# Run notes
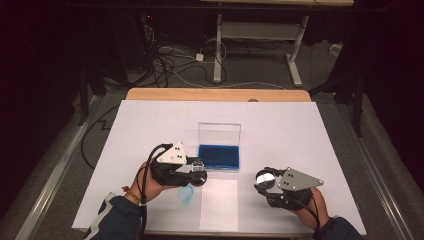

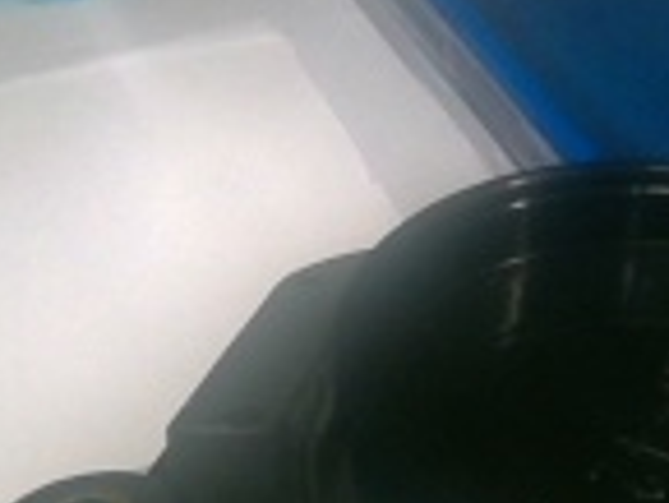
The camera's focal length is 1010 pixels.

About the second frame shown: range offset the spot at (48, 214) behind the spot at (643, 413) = 12cm
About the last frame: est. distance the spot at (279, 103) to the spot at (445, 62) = 4cm
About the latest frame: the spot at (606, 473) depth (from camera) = 9cm
